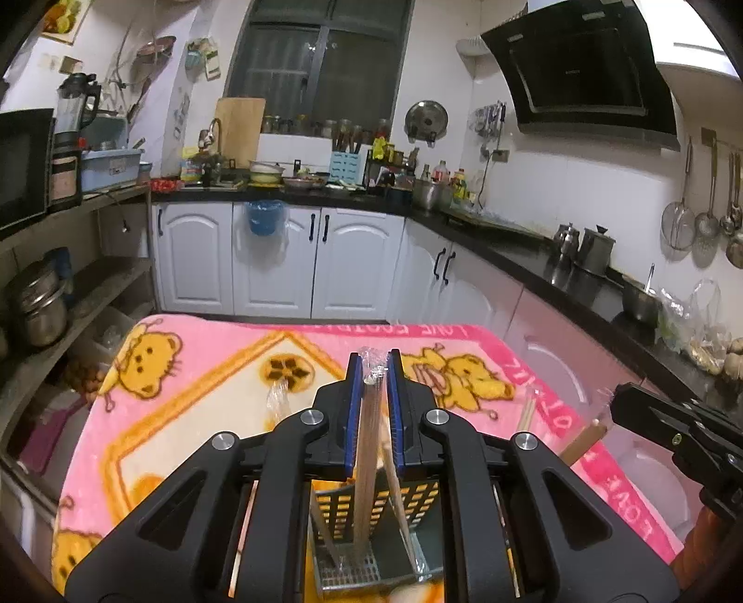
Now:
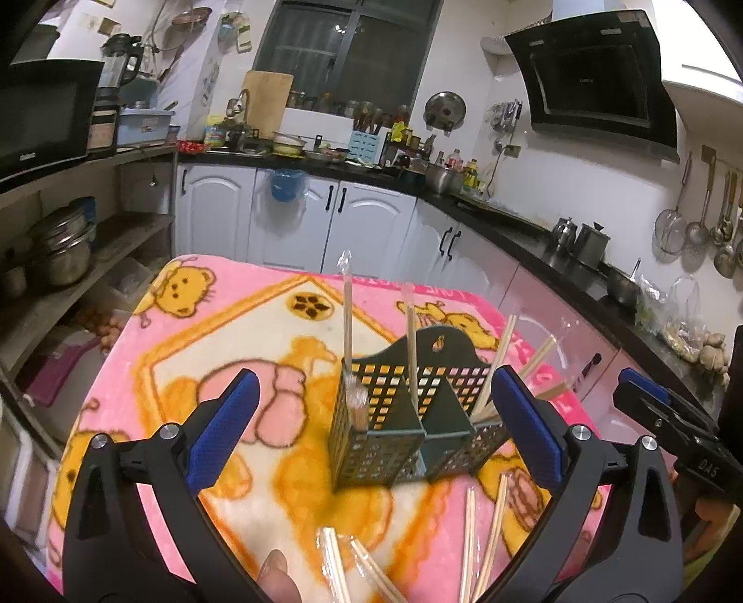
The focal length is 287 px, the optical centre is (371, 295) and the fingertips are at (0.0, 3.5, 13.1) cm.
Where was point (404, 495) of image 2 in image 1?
[403, 600]
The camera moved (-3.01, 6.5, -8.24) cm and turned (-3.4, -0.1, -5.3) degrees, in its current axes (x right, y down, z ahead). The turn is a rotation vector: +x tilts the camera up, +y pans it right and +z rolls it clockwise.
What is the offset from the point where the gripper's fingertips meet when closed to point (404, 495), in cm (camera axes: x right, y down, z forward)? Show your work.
In image 1: (403, 600)
Lens distortion: too large to triangulate
Depth by eye ≈ 24.6 cm
Right of the camera ≈ 3.5 cm
Down from the camera ≈ 21.0 cm
From the fingertips = (right, down, depth) - fingertips = (3.5, 21.0, 24.6) - (0.0, 3.5, 13.1) = (3.5, 17.5, 11.5) cm
Is that point where the fingertips would close? no
